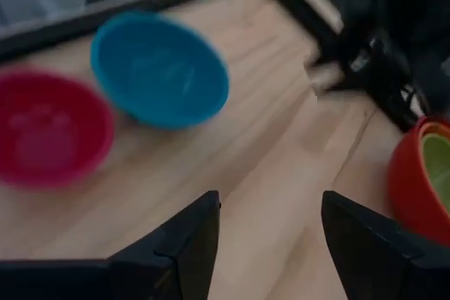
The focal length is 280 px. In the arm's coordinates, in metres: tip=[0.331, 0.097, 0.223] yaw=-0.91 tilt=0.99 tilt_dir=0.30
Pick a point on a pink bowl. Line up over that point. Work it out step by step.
Pink bowl: at (38, 129)
Going straight down, the gripper lands at: (156, 279)
Error right in the picture ~ -0.144 m
Error up in the picture ~ 0.129 m
Picture right, in the arm's axes = (cos(yaw), sin(yaw)) = (cos(-0.91), sin(-0.91)) = (0.614, -0.790)
Picture up, in the arm's axes = (-sin(yaw), cos(yaw)) = (0.790, 0.614)
Move = error right * picture right + error up * picture up = -0.144 * (0.614, -0.790) + 0.129 * (0.790, 0.614) = (0.013, 0.193) m
Target = tip + move = (0.331, 0.097) + (0.013, 0.193) = (0.344, 0.290) m
Length of the move = sqrt(0.013**2 + 0.193**2) = 0.193 m
Lined up before moving (within 0.02 m)? 0.193 >= 0.02, so no
